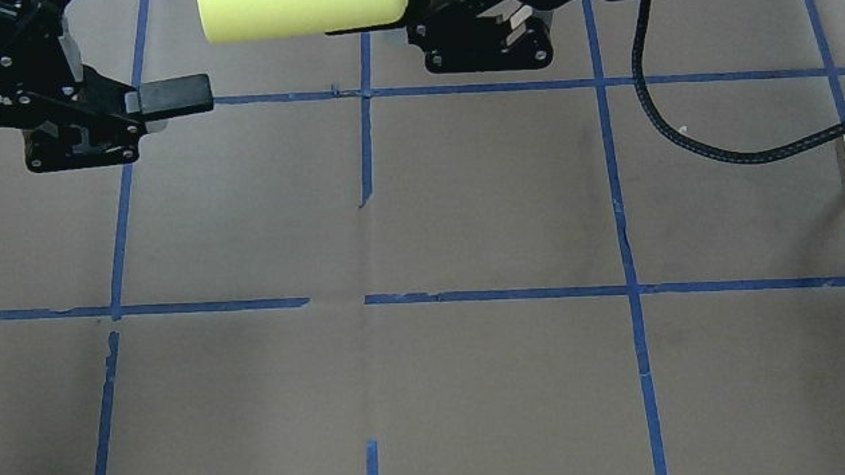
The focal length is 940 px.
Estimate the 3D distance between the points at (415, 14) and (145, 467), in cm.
53.4
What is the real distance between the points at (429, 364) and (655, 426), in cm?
20.4
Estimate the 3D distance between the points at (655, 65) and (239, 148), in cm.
43.9
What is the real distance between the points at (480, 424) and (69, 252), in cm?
43.4
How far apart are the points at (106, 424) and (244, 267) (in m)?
0.20
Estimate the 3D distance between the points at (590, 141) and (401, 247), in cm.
22.5
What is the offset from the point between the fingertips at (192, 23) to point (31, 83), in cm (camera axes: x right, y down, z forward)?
-7.7, 3.0, -0.4
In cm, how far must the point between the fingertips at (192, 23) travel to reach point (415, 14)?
11.3
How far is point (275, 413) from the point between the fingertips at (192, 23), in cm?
44.8
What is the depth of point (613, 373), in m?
0.84
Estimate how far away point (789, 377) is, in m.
0.83
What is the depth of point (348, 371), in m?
0.86
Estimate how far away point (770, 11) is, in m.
0.99
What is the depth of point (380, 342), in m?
0.87
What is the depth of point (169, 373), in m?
0.87
